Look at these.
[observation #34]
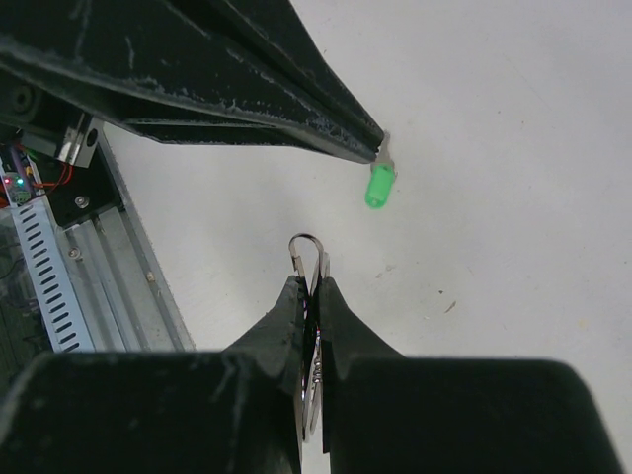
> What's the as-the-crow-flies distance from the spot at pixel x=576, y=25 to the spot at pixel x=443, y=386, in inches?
about 22.2 inches
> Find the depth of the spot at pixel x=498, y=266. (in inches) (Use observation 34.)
about 14.5 inches
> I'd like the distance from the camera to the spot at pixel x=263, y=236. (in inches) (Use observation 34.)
about 15.4 inches
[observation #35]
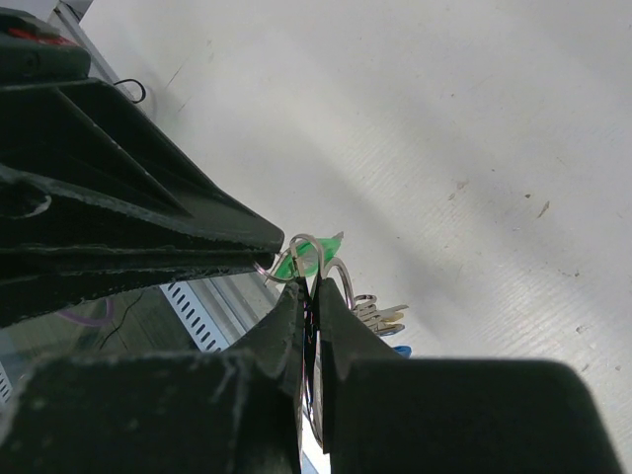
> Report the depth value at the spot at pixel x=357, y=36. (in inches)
about 15.0 inches
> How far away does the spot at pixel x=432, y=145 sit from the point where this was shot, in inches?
about 13.7 inches
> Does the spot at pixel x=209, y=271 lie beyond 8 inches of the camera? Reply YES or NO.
NO
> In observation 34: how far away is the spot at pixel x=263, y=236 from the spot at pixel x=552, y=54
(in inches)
about 15.2 inches
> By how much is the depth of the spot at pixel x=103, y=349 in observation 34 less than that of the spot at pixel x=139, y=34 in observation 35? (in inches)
5.0 inches
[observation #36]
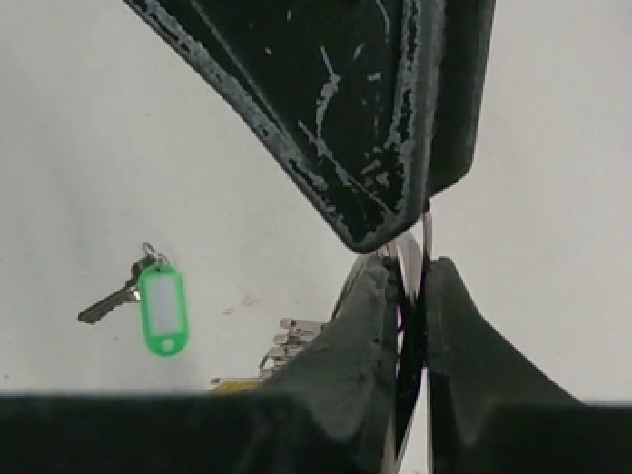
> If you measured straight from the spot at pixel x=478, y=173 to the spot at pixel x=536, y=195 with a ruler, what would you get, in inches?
about 2.2 inches
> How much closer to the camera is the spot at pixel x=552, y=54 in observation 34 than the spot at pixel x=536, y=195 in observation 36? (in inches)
3.7 inches
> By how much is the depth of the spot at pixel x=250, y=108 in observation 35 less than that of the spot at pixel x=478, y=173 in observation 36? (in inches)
3.2 inches
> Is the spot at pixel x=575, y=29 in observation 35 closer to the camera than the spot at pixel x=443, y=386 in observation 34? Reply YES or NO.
NO
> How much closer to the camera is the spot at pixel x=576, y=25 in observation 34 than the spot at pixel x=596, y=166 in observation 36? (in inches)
4.9 inches
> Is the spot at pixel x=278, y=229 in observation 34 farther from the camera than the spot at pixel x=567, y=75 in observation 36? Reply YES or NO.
NO
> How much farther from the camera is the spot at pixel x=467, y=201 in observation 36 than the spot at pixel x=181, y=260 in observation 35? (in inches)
15.2 inches
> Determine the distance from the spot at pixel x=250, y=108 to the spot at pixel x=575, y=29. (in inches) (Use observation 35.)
about 12.1 inches
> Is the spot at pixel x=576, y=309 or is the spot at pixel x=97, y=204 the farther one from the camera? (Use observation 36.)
the spot at pixel x=576, y=309
